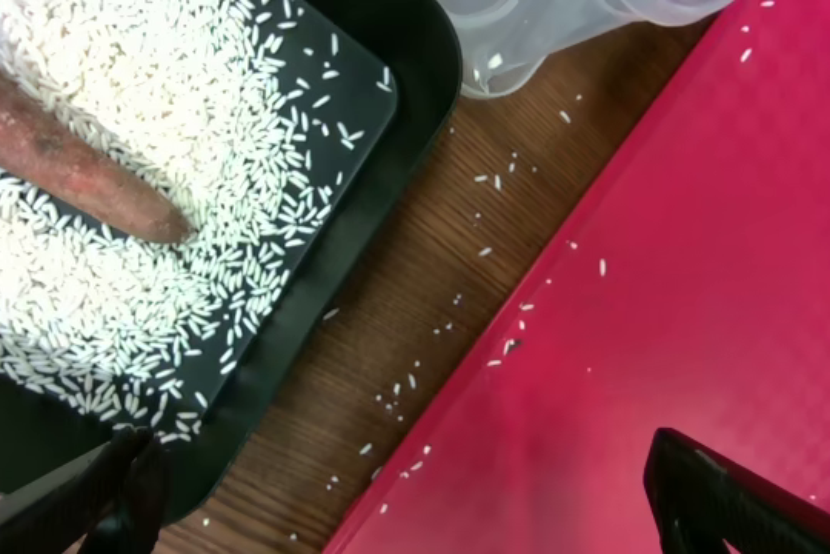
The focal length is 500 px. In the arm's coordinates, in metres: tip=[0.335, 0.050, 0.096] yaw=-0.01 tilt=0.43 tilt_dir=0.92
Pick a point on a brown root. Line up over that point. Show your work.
Brown root: pixel (39, 146)
Where the gripper would land: (333, 333)
Offset right in the picture ≈ -0.089 m
Offset up in the picture ≈ 0.065 m
Picture right, in the arm's axes = (cos(yaw), sin(yaw)) = (cos(-0.01), sin(-0.01)) = (1.000, -0.010)
Picture up, in the arm's axes = (-sin(yaw), cos(yaw)) = (0.010, 1.000)
Move = offset right × picture right + offset up × picture up = -0.089 × (1.000, -0.010) + 0.065 × (0.010, 1.000) = (-0.088, 0.066) m
Goal = tip + move = (0.335, 0.050) + (-0.088, 0.066) = (0.247, 0.116) m
Length of the move = √((-0.088)² + 0.066²) = 0.110 m
Already lined up (within 0.02 m)? 0.110 ≥ 0.02, so no
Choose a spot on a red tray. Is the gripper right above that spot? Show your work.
Red tray: pixel (684, 308)
Where the gripper would land: (333, 333)
Offset right in the picture ≈ 0.169 m
Offset up in the picture ≈ 0.004 m
Picture right, in the arm's axes = (cos(yaw), sin(yaw)) = (cos(-0.01), sin(-0.01)) = (1.000, -0.010)
Picture up, in the arm's axes = (-sin(yaw), cos(yaw)) = (0.010, 1.000)
Move = offset right × picture right + offset up × picture up = 0.169 × (1.000, -0.010) + 0.004 × (0.010, 1.000) = (0.169, 0.002) m
Goal = tip + move = (0.335, 0.050) + (0.169, 0.002) = (0.504, 0.052) m
Length of the move = √(0.169² + 0.002²) = 0.169 m
Lined up (within 0.02 m)? 0.169 ≥ 0.02, so no
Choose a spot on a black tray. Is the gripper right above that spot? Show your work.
Black tray: pixel (377, 185)
Where the gripper would land: (333, 333)
Offset right in the picture ≈ 0.013 m
Offset up in the picture ≈ 0.057 m
Picture right, in the arm's axes = (cos(yaw), sin(yaw)) = (cos(-0.01), sin(-0.01)) = (1.000, -0.010)
Picture up, in the arm's axes = (-sin(yaw), cos(yaw)) = (0.010, 1.000)
Move = offset right × picture right + offset up × picture up = 0.013 × (1.000, -0.010) + 0.057 × (0.010, 1.000) = (0.014, 0.057) m
Goal = tip + move = (0.335, 0.050) + (0.014, 0.057) = (0.349, 0.107) m
Length of the move = √(0.014² + 0.057²) = 0.059 m
Lined up (within 0.02 m)? 0.059 ≥ 0.02, so no
